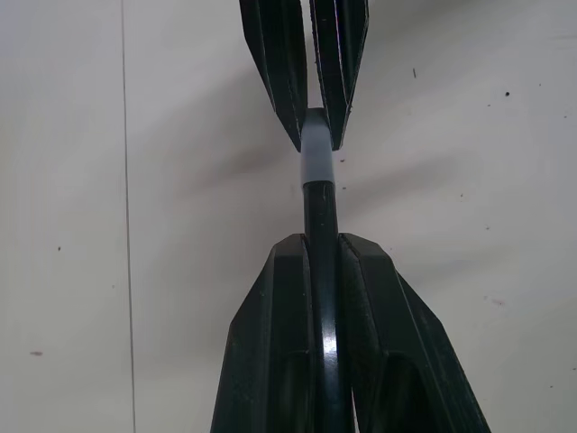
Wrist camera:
Prompt: Which sits in front relative to the camera, pixel (352,337) or pixel (261,36)?
Response: Pixel (352,337).

Prompt: Which sits further from the lens, pixel (142,315) or pixel (315,257)?
Response: Pixel (142,315).

Prompt: How far back from the lens is the marker seen at (319,225) (millimetres)?
Response: 93 mm.

Prompt: Compute the depth of pixel (275,253) in camera coordinates. Measure in millimetres.
Response: 82 mm.

